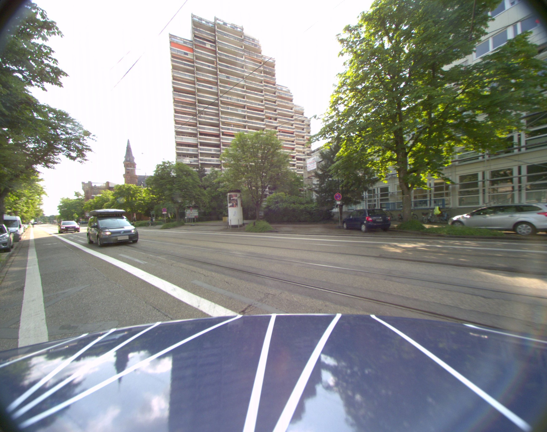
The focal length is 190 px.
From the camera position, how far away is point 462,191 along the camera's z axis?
1657cm

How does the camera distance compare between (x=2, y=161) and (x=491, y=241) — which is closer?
(x=491, y=241)

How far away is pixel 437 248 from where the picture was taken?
7681 millimetres

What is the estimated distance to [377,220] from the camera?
431 inches

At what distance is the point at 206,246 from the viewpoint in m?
10.1

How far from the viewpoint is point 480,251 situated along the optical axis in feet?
22.6

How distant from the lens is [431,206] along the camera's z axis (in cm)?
1900

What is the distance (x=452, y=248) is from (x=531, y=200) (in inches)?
490

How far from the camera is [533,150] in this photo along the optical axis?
1308 cm

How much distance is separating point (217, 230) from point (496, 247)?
66.2ft

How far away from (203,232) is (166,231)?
24.0 ft

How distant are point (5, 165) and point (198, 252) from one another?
558 inches

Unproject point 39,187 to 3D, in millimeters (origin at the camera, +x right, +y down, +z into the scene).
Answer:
(-27044, -3524, 22143)

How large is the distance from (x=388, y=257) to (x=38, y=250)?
67.0 ft

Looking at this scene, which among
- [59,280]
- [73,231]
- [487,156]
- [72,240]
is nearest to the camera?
[59,280]

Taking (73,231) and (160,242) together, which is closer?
(160,242)

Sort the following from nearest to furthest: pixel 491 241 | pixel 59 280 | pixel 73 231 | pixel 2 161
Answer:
pixel 59 280, pixel 491 241, pixel 2 161, pixel 73 231

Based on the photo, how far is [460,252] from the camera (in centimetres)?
675

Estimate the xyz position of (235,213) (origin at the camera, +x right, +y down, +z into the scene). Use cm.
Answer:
(-427, -45, 2121)

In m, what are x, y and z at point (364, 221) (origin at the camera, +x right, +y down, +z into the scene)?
(5.47, 0.18, 11.68)

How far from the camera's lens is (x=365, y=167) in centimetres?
1462

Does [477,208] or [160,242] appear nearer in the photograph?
[160,242]

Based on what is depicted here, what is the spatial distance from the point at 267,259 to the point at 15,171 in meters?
17.1
